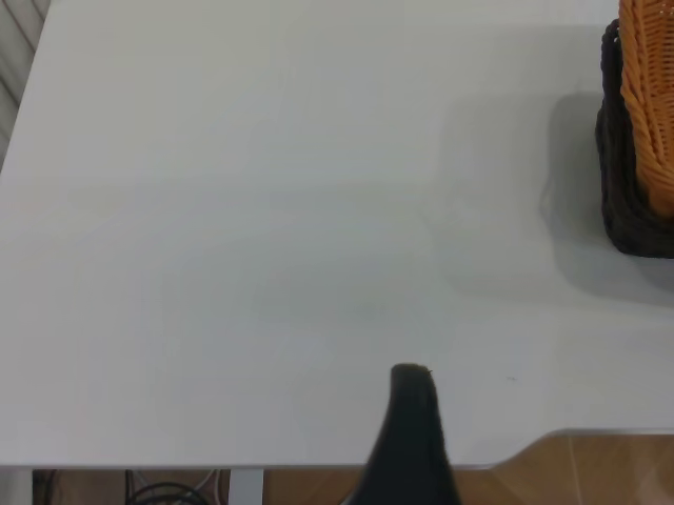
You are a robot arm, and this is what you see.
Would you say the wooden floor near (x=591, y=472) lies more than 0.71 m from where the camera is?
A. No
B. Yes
B
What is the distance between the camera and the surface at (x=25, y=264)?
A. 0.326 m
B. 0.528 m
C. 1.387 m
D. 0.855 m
B
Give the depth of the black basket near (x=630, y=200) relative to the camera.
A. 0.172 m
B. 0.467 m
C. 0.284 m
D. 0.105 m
B
